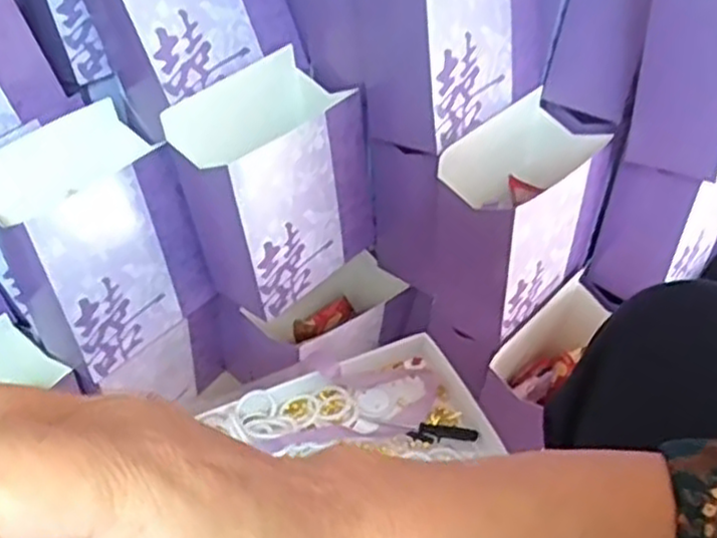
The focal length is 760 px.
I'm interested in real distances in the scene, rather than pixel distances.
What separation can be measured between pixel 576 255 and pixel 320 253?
0.678ft

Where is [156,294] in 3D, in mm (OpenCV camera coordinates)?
(-163, 21, 611)

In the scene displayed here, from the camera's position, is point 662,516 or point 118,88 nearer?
point 662,516

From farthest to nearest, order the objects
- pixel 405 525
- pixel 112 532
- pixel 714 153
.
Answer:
pixel 714 153 > pixel 405 525 > pixel 112 532

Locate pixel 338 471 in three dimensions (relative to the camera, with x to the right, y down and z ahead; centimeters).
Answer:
(-0.6, 5.8, 21.8)

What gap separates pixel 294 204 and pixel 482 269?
0.497 ft

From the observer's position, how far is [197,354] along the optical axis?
2.326 feet

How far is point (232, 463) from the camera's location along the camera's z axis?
0.174 m

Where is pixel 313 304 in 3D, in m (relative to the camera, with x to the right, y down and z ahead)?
(-0.043, 0.035, 0.735)

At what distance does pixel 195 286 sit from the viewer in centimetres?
63.7

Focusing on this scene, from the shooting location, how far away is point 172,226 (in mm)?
595

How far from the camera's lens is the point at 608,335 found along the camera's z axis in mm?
426

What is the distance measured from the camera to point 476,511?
22.3 centimetres

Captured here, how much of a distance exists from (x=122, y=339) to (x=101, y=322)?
0.090 ft

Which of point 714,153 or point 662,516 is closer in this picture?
point 662,516

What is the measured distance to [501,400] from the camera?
633 millimetres

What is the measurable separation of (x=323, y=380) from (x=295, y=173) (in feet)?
0.525

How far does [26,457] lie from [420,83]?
417mm

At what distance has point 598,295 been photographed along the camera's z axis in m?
0.640

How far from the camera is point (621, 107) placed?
0.499 m

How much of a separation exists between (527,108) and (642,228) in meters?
0.127

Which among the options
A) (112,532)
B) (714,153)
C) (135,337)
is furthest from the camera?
(135,337)
